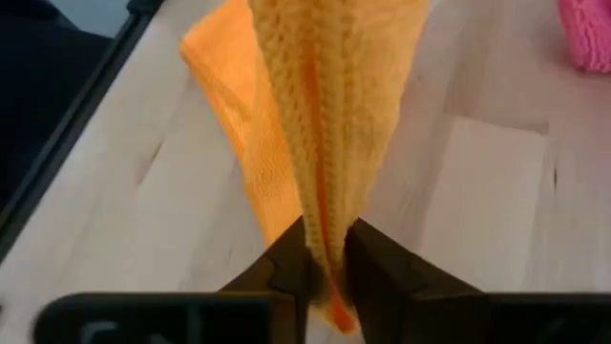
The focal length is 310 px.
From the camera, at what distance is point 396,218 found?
138mm

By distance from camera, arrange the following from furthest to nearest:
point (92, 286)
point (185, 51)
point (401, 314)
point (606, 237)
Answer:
point (185, 51)
point (92, 286)
point (606, 237)
point (401, 314)

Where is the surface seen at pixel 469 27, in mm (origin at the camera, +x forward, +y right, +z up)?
(165, 90, 79)

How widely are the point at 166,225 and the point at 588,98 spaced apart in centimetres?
21.0

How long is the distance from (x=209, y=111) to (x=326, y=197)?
0.383 feet

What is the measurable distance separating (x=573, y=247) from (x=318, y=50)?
133 mm

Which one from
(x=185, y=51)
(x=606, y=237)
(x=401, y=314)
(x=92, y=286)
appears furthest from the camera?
(x=185, y=51)

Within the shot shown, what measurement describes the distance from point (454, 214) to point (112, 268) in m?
0.164

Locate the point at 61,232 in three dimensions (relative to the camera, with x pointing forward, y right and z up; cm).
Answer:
(16.3, -12.8, -3.1)

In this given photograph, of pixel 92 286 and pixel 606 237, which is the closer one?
pixel 606 237

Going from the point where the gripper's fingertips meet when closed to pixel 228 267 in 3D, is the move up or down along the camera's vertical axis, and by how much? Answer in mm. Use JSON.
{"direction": "down", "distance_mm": 24}

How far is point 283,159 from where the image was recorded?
14.7 cm

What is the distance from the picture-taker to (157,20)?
20.6 centimetres

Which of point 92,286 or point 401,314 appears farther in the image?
point 92,286

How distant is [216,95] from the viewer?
0.563 feet

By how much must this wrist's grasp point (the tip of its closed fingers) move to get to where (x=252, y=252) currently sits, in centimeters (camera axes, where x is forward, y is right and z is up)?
(3.4, -3.4, -1.8)

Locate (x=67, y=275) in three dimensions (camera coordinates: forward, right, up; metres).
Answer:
(0.154, -0.119, -0.051)

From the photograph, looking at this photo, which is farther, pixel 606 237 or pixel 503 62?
pixel 503 62

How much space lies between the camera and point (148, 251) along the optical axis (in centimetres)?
15.1

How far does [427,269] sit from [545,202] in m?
0.099

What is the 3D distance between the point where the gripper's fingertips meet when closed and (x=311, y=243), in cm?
2.6

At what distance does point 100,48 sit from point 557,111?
0.266m

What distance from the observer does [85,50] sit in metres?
0.205

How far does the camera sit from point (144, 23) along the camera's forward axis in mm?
208

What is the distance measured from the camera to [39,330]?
0.035 m

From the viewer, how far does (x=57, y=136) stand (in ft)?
0.609

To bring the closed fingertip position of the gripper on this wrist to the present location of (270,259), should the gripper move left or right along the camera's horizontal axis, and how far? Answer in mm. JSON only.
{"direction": "left", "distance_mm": 18}
